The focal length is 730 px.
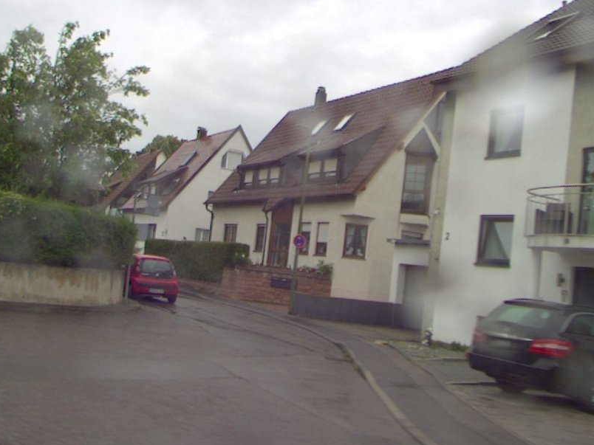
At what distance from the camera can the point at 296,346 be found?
17.3m

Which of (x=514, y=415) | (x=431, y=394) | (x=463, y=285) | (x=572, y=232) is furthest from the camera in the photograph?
(x=463, y=285)

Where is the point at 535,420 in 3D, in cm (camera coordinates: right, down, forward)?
(305, 246, 961)

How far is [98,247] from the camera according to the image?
55.8 feet

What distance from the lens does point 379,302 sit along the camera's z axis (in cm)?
2969

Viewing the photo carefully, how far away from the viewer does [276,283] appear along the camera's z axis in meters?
29.5

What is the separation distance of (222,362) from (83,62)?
9.98 meters

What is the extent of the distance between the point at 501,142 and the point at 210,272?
14.7 metres

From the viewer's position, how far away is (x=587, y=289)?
16876 mm

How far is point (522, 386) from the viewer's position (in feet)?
35.0

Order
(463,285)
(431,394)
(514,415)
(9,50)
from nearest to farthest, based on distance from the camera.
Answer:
(514,415), (431,394), (9,50), (463,285)

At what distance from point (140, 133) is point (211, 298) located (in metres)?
11.3

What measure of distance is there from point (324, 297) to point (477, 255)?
10.9 meters

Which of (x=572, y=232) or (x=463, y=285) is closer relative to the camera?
(x=572, y=232)

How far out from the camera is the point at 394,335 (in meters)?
23.1

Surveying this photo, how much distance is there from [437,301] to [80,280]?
9832 millimetres

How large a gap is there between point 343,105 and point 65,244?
24.2 metres

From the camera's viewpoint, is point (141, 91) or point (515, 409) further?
point (141, 91)

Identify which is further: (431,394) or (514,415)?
(431,394)

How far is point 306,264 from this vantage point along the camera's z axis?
3183 centimetres

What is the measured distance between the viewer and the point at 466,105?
68.1 ft

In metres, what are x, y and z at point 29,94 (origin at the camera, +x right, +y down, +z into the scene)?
(-7.20, -3.31, 19.20)

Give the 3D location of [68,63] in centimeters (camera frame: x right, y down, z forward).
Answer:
(-572, -381, 1791)
